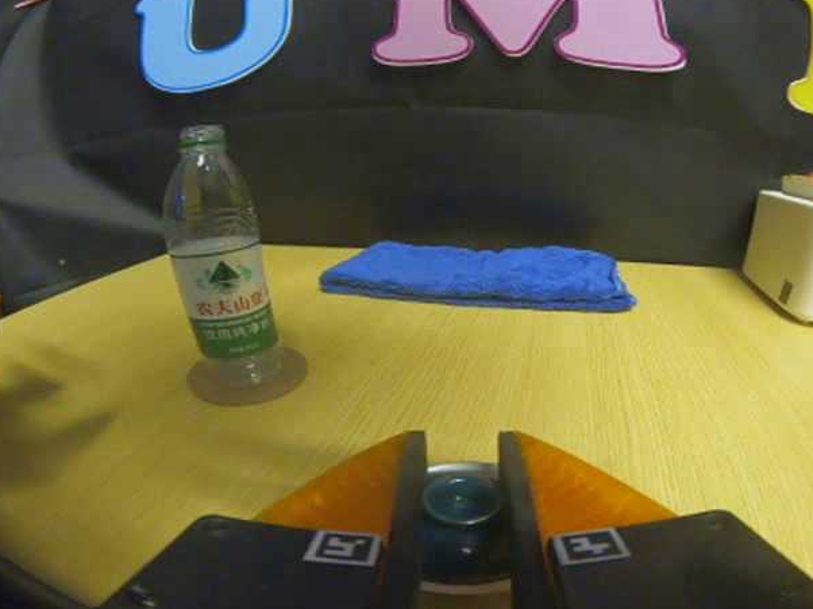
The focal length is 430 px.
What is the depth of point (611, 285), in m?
0.50
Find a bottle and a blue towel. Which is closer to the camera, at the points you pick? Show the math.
Bottle: at (249, 370), depth ≈ 31.1 cm
Blue towel: at (519, 276), depth ≈ 54.1 cm
Comparison: 31.1 < 54.1
Answer: bottle
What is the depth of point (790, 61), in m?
0.41
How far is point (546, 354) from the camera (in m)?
0.38
